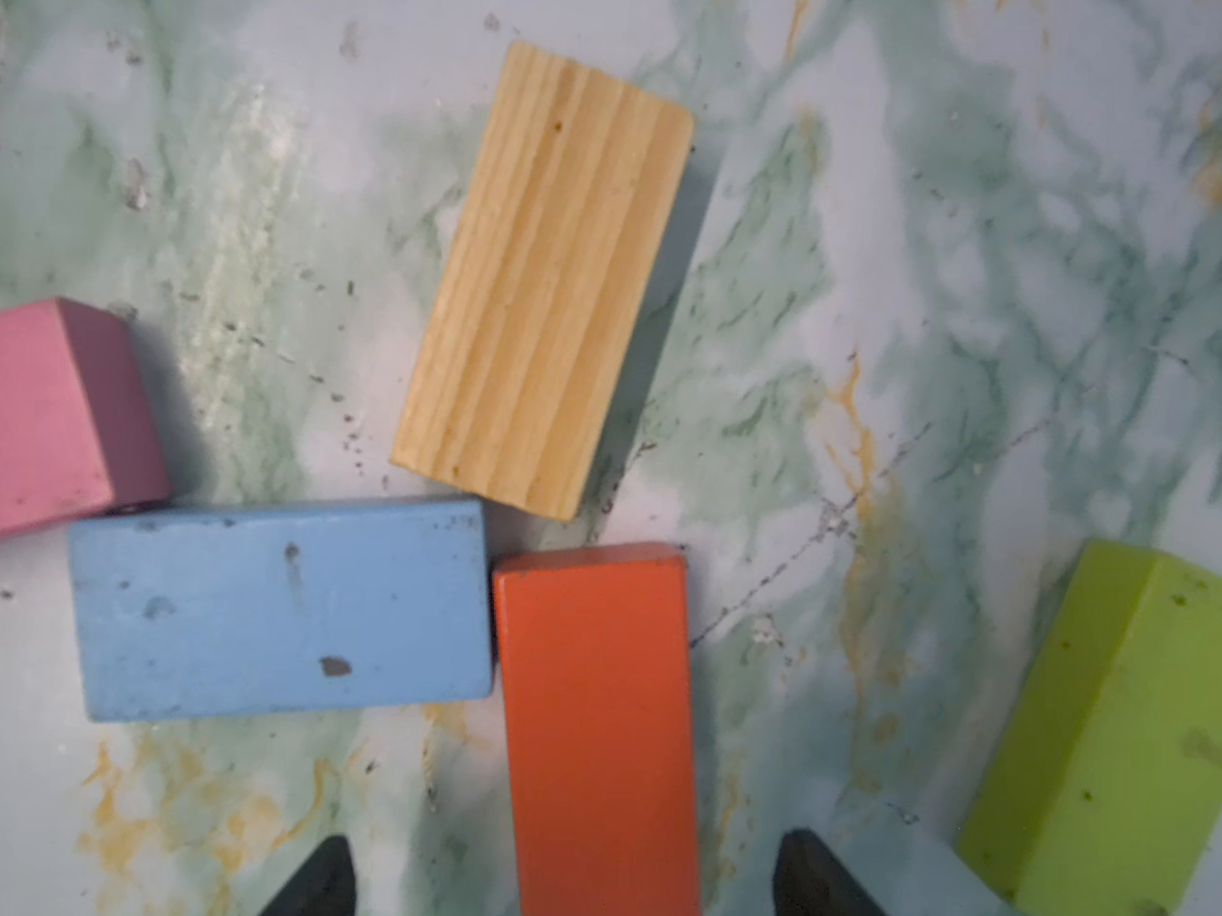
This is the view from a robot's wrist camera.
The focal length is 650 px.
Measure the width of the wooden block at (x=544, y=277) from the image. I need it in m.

0.028 m

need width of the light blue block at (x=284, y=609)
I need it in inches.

1.1 in

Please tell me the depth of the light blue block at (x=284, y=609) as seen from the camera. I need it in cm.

9.7 cm

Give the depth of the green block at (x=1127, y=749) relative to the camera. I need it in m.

0.106 m

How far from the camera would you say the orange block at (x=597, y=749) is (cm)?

10.1 cm

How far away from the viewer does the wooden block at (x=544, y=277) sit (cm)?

9.5 cm

